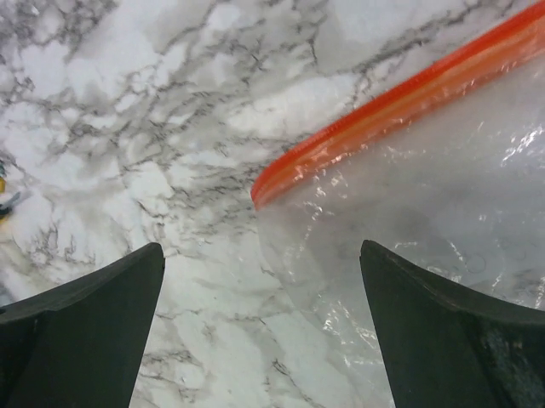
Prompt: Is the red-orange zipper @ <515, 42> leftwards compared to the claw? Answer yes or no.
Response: No.

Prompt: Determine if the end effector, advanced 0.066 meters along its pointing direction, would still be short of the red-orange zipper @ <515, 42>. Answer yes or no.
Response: No.

